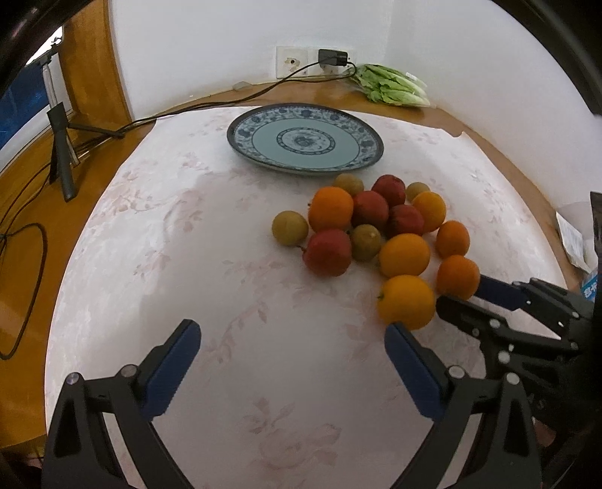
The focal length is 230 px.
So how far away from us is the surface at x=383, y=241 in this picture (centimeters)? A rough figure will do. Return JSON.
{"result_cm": 17}

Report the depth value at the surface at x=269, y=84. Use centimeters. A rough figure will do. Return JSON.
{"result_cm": 41}

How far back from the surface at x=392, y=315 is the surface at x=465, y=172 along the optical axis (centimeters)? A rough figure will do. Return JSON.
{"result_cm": 13}

